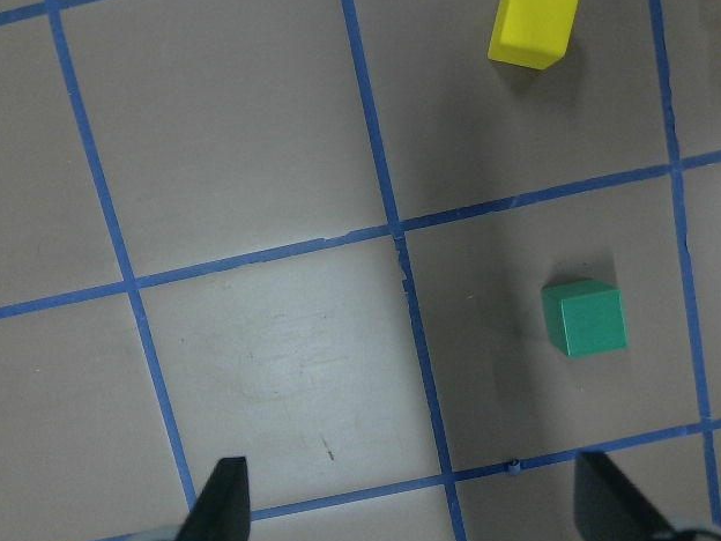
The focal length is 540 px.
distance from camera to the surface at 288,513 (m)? 0.507
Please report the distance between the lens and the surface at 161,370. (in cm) 48.8
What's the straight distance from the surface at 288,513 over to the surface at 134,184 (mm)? 332
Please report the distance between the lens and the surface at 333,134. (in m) 0.453
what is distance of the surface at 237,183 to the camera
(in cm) 46.1
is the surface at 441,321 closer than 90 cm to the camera Yes
